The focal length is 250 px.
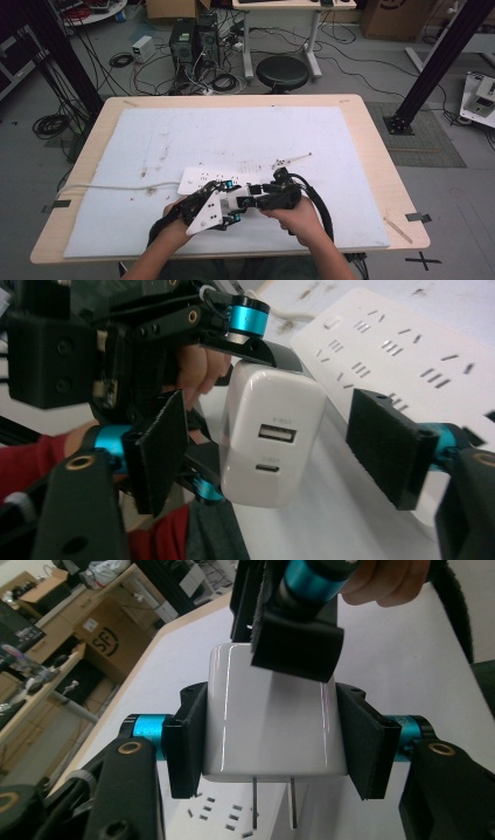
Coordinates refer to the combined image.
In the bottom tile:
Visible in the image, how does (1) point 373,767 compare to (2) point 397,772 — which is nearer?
(1) point 373,767

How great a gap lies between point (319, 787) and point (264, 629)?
13.6cm

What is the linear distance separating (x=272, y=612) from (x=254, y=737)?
4.3 centimetres

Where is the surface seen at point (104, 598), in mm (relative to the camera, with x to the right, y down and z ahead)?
(-1379, -977, 2439)

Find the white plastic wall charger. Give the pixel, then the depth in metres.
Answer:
[271,718], 0.091 metres

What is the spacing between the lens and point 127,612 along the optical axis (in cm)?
260.3

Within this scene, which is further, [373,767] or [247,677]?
[247,677]

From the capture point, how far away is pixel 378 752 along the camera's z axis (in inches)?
2.79

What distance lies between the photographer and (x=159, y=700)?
0.41 meters

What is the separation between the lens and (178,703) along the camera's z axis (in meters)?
0.38

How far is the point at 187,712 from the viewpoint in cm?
8.1

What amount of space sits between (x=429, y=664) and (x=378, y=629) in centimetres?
7.0

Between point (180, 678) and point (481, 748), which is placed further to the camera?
point (180, 678)

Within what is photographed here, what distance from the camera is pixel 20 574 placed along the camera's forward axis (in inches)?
88.59

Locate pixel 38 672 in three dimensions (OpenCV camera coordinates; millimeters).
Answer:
(-1457, -189, 1761)

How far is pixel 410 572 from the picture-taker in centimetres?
13.1

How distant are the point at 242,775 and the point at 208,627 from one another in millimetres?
487

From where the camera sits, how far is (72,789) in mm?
64
